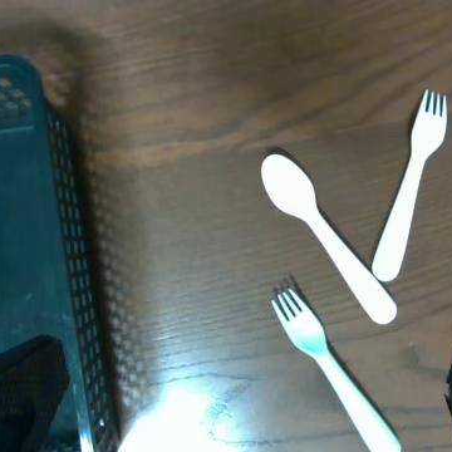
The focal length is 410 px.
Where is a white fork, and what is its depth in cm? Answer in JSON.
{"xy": [428, 131], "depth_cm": 32.5}
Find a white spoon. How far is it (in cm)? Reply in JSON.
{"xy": [286, 182], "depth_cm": 31.7}
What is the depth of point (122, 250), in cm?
31.8
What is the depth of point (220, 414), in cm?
31.6
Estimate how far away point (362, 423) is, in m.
0.32
